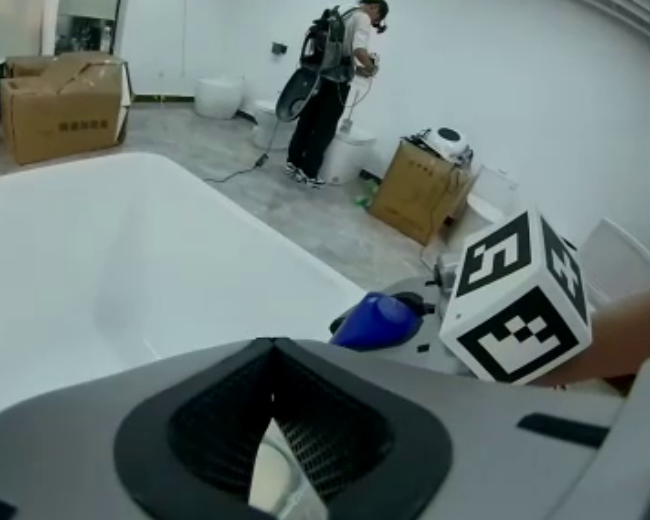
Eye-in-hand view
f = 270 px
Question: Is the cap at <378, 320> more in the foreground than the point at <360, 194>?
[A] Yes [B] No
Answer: [A] Yes

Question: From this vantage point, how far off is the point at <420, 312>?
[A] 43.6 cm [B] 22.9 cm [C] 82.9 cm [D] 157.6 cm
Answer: [B] 22.9 cm

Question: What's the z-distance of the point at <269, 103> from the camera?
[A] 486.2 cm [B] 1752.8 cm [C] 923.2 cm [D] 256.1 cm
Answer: [D] 256.1 cm

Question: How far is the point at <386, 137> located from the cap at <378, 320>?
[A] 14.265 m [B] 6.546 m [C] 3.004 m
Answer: [C] 3.004 m

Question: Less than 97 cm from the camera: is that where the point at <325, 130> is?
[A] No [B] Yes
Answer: [A] No

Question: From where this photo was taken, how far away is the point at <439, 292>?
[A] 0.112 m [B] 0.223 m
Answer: [B] 0.223 m

